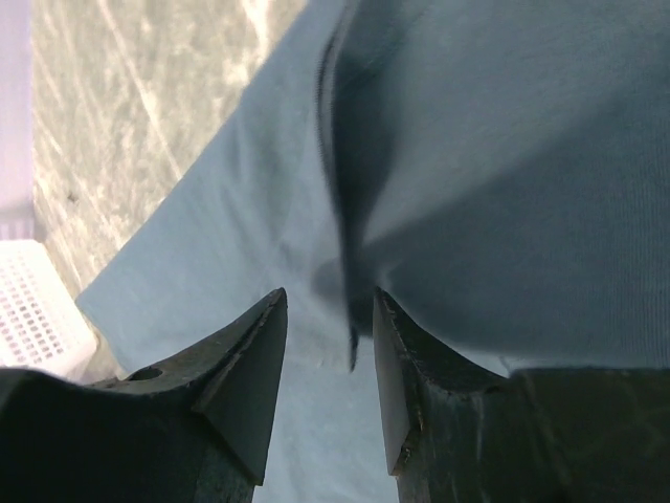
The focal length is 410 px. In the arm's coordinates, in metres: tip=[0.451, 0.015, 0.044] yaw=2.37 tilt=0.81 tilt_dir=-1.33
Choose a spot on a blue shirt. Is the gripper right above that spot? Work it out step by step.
Blue shirt: pixel (503, 157)
Where the gripper would land: (373, 273)
Error right in the picture: about 0.042 m
Error up in the picture: about 0.054 m
Picture right, in the arm's axes = (cos(yaw), sin(yaw)) = (cos(2.37), sin(2.37)) = (-0.717, 0.697)
Picture up, in the arm's axes = (-sin(yaw), cos(yaw)) = (-0.697, -0.717)
Move = error right * picture right + error up * picture up = 0.042 * (-0.717, 0.697) + 0.054 * (-0.697, -0.717) = (-0.068, -0.009) m
Goal = tip + move = (0.451, 0.015) + (-0.068, -0.009) = (0.383, 0.006) m
Length of the move = sqrt((-0.068)^2 + (-0.009)^2) = 0.069 m
Lined up (within 0.02 m)? 0.069 >= 0.02, so no
